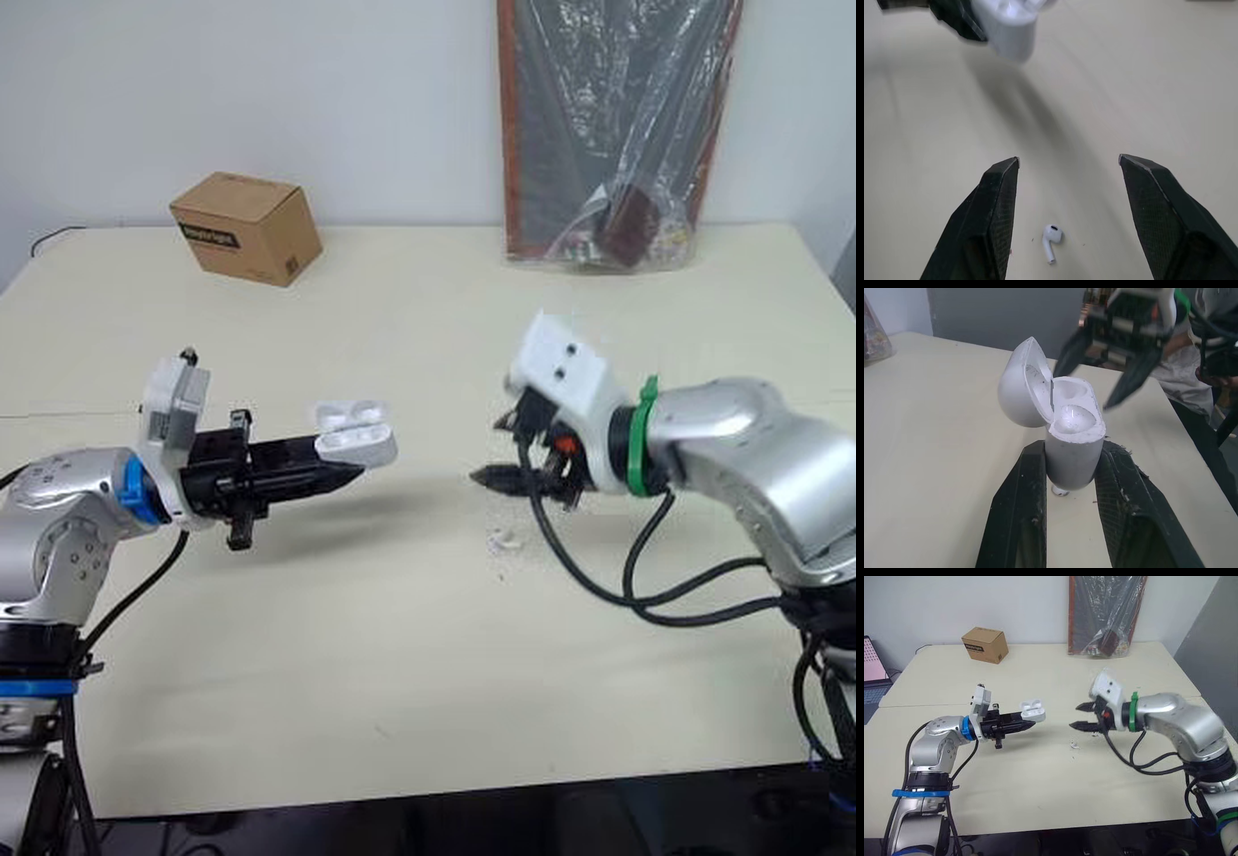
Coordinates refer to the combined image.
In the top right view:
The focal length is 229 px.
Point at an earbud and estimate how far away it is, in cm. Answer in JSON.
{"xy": [1051, 236], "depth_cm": 18.6}
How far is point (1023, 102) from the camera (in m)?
0.277
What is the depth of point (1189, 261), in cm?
6.1
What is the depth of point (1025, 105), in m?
0.275
